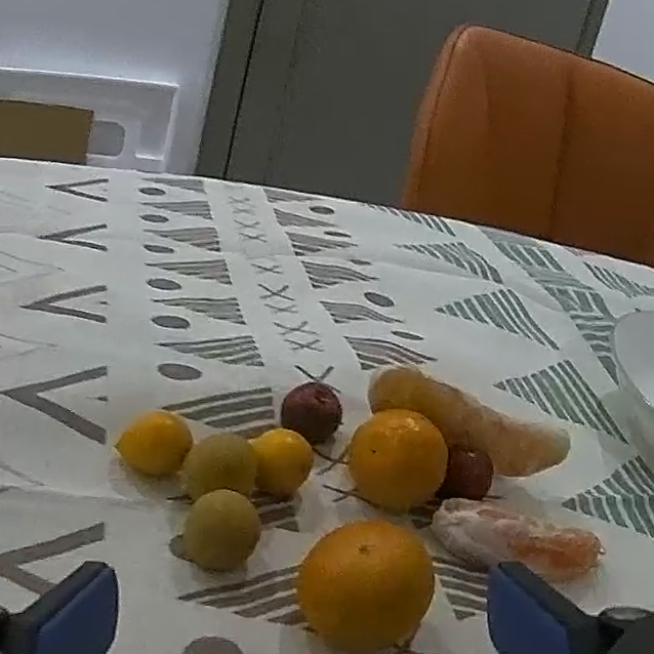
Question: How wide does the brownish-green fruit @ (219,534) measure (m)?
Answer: 0.024 m.

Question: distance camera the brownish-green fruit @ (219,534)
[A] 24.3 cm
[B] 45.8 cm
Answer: A

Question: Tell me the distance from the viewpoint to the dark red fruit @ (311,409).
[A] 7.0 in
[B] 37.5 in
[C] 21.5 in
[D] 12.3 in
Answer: D

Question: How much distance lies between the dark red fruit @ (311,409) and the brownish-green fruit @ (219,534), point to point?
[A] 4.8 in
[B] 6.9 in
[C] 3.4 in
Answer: C

